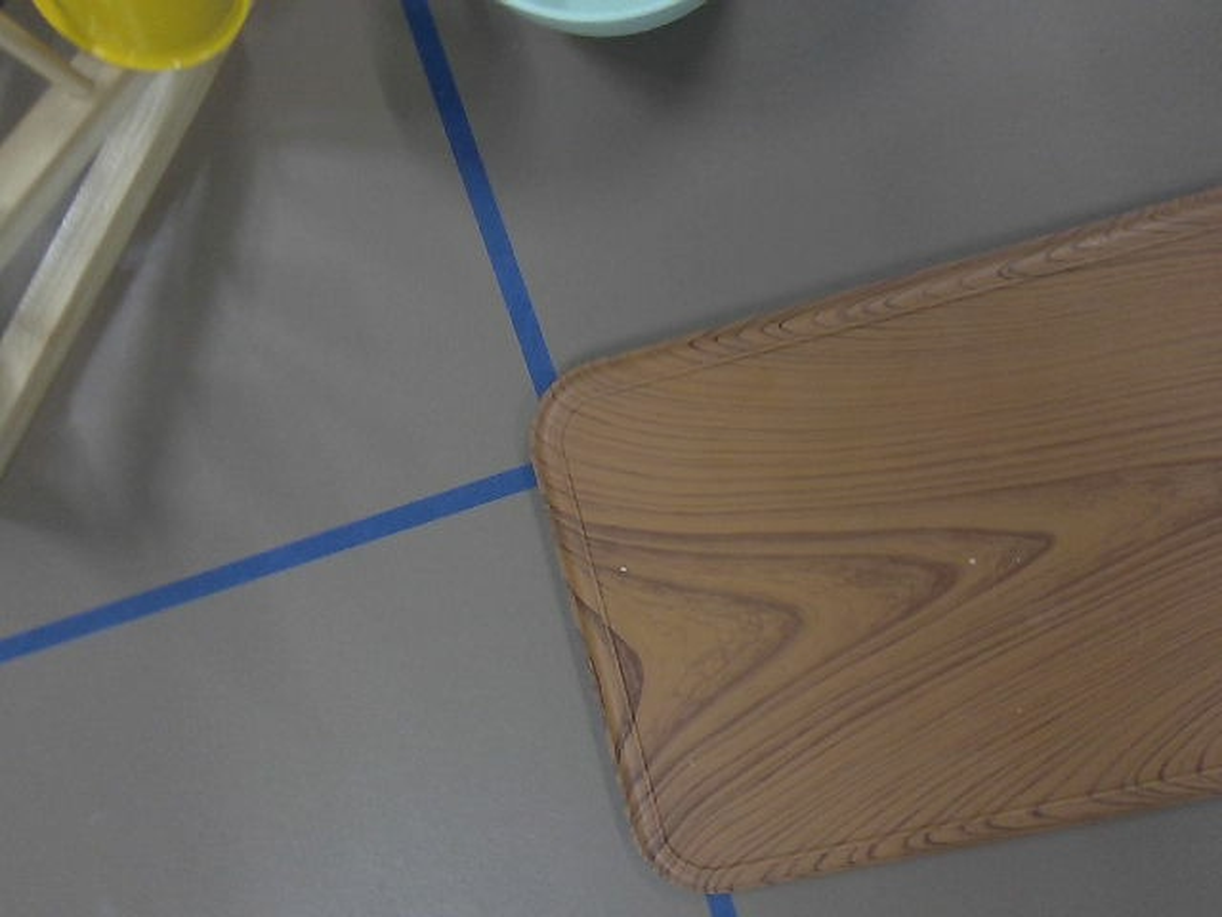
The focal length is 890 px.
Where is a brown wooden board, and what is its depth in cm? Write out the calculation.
Pixel: (888, 533)
Edges: (868, 288), (1010, 834)
Apparent size = sqrt((1010 - 868)^2 + (834 - 288)^2) = 564 px
Real size ≈ 21.4 cm
Distance from the camera = focal length * real size / apparent size = 890 * 21.4 / 564 = 33.8 cm
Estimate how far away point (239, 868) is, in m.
0.384
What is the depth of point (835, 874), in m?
0.352
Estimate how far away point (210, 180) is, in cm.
37.3
